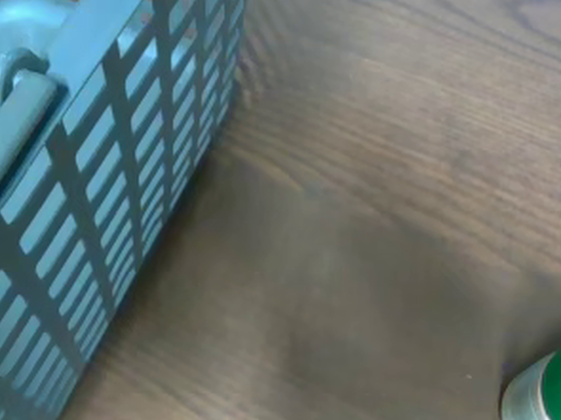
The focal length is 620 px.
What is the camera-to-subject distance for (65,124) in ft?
0.61

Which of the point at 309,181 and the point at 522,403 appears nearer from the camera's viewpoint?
the point at 522,403

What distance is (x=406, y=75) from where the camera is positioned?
0.52 m

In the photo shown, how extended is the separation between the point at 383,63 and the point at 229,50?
0.19 metres

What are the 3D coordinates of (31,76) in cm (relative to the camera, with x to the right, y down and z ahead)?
(-6.2, -3.3, 14.8)

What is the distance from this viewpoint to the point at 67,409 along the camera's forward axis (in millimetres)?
369

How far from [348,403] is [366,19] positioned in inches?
12.70

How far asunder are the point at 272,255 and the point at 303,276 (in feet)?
0.08

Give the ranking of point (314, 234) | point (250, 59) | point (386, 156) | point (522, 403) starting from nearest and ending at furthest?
1. point (522, 403)
2. point (314, 234)
3. point (386, 156)
4. point (250, 59)

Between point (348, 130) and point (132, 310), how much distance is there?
0.703ft

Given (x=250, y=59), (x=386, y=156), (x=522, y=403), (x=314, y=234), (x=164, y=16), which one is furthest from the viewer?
(x=250, y=59)

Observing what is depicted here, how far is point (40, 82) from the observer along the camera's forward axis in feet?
0.49

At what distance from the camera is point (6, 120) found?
0.14 m

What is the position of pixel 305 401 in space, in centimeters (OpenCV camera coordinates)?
(1.5, 12.0, 38.5)

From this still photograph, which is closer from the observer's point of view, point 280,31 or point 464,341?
point 464,341

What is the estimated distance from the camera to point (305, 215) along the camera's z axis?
449 mm

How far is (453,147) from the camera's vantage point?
1.593ft

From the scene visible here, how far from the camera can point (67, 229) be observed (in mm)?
224

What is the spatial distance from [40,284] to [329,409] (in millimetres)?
225

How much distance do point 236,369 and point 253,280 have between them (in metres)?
0.06

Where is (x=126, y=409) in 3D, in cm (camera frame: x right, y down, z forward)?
(-9.7, 12.5, 37.3)

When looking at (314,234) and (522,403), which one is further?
(314,234)

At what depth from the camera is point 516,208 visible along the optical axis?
18.26 inches
